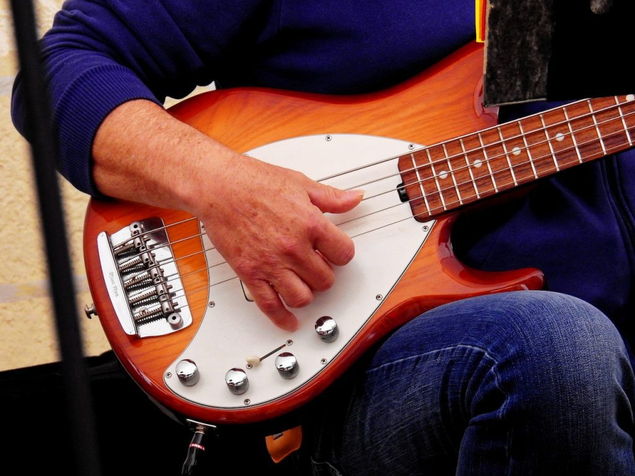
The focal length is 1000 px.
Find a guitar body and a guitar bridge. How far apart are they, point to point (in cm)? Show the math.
Guitar body: pixel (360, 289), depth: about 96.0 cm
Guitar bridge: pixel (144, 279), depth: about 95.4 cm
Offset across the image: about 20.7 cm
Depth offset = 96.0 - 95.4 = 0.6 cm
Straight-line distance = sqrt(offset across the image^2 + depth offset^2) = sqrt(20.7^2 + 0.6^2) = 20.7 cm
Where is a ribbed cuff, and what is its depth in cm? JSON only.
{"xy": [90, 116], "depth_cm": 96.1}
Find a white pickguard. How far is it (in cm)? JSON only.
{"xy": [339, 301], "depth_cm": 95.5}
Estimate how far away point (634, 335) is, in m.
0.98
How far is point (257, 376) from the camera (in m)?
0.93
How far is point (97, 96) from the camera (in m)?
0.96
